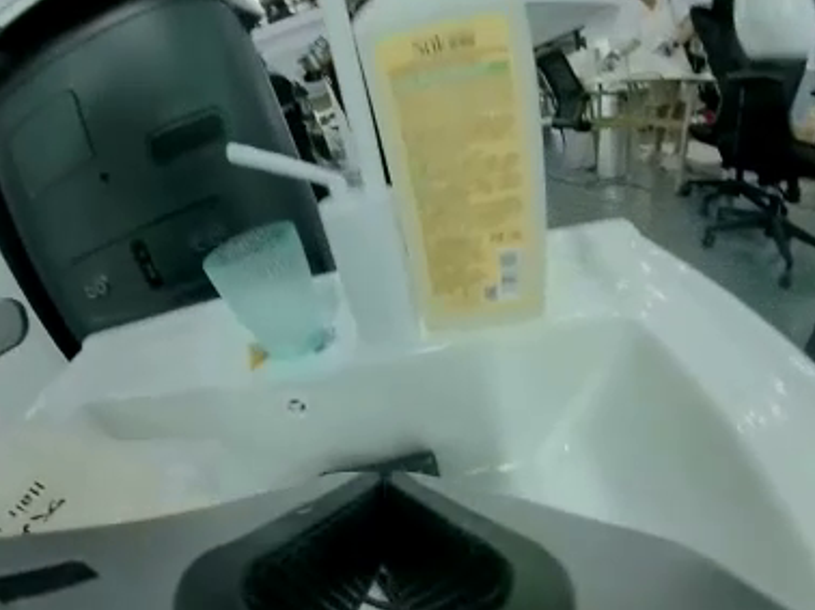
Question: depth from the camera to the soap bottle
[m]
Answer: 0.135

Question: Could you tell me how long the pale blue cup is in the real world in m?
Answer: 0.113

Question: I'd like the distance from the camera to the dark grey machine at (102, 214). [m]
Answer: 0.403

